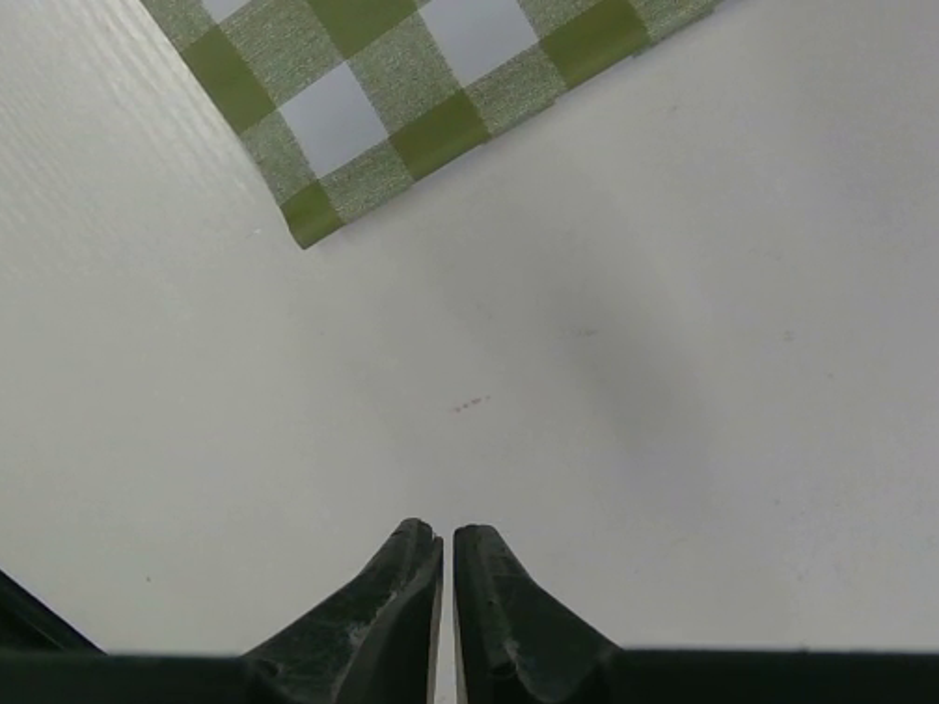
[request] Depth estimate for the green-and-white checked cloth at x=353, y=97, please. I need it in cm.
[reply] ~20.7cm
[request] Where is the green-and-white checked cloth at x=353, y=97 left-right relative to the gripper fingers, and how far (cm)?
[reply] 2.8cm to the left
